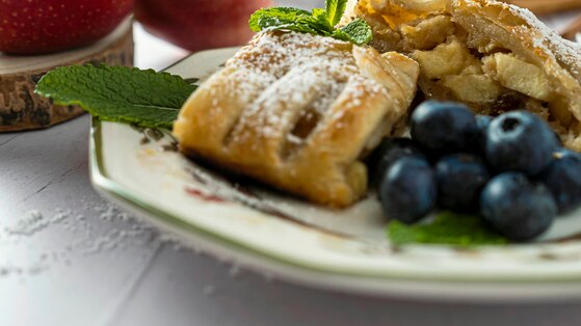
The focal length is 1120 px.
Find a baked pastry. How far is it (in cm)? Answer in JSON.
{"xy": [492, 57], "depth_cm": 33.1}
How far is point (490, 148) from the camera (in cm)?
28.5
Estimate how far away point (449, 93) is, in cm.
34.0
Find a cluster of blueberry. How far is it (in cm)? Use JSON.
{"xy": [481, 169], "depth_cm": 28.1}
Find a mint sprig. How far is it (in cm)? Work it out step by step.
Pixel: (117, 93)
Opposite edges: (38, 83), (184, 102)
Apparent size = sqrt((184 - 38)^2 + (102 - 83)^2) = 147 px
Real size ≈ 4.1 cm
Depth = focal length * real size / apparent size = 1120 * 4.1 / 147 = 31.2 cm
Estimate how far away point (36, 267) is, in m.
0.28
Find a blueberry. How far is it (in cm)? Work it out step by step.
Pixel: (518, 206)
Opposite edges: (481, 191), (552, 222)
Apparent size = sqrt((552 - 481)^2 + (222 - 191)^2) = 77 px
Real size ≈ 1.9 cm
Depth = focal length * real size / apparent size = 1120 * 1.9 / 77 = 27.6 cm
